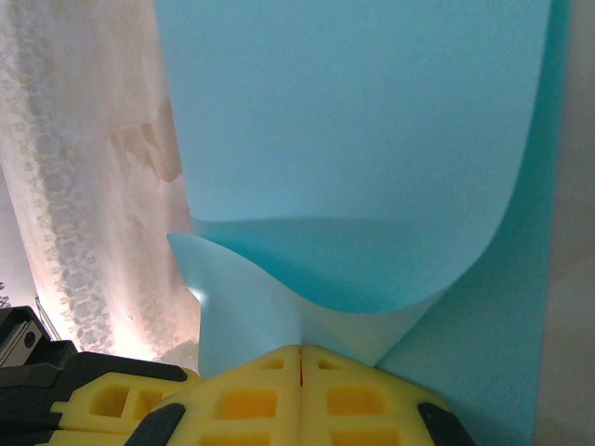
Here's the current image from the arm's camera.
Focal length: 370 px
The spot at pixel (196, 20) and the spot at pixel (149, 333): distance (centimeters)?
15.5 centimeters
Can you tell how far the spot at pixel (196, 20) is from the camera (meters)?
0.092 meters
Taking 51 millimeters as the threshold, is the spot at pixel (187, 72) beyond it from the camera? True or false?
true
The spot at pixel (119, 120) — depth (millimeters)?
147 millimeters
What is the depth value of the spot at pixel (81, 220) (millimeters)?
239 millimeters
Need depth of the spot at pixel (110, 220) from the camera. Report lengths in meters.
0.190 meters
